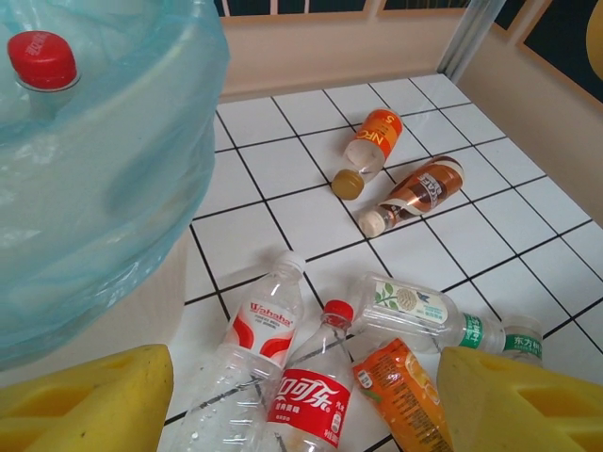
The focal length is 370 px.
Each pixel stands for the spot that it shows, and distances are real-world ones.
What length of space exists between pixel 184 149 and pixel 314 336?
26.8 cm

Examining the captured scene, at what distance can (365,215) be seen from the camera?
18.55 inches

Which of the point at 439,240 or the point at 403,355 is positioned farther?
the point at 439,240

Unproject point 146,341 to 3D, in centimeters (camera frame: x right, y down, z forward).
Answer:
(-11.5, 8.5, 27.9)

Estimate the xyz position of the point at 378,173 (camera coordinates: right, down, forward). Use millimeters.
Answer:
(117, -81, 556)

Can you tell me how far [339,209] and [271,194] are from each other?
0.305ft

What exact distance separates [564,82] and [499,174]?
20.7 cm

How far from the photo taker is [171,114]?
13.9 centimetres

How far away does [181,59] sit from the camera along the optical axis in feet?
0.447

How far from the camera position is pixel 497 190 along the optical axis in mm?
590

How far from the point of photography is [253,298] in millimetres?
345

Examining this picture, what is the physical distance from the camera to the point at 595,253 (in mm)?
551

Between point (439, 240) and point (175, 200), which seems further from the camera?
point (439, 240)

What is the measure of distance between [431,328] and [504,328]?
0.335ft

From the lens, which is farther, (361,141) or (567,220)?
(567,220)

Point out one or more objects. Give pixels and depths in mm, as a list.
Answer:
- bag-lined round bin (104, 188): 119 mm

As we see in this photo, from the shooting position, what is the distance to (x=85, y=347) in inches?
7.80

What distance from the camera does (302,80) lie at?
2.193ft
